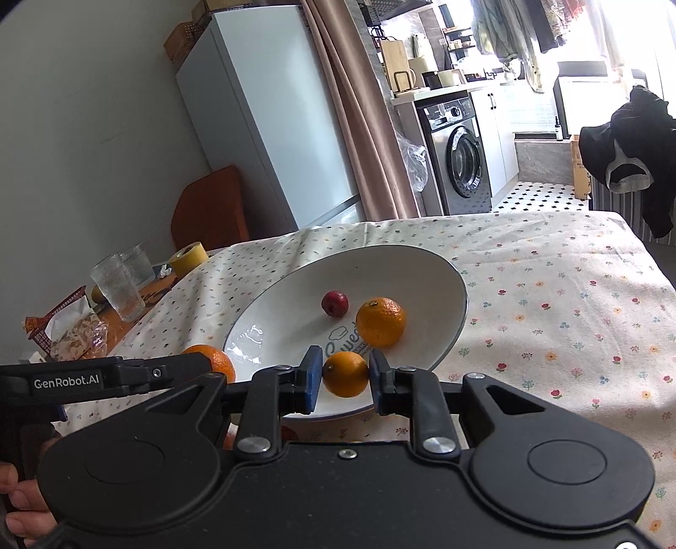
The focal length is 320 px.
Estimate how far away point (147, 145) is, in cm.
109.4
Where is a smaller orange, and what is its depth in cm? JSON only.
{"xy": [345, 374], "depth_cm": 12.0}
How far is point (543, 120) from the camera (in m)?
1.968
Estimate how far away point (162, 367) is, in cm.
14.5
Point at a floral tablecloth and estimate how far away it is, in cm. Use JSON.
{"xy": [571, 304], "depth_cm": 20.9}
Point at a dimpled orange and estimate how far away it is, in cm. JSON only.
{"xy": [381, 322], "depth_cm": 23.4}
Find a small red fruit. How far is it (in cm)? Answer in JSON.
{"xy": [335, 303], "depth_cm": 28.9}
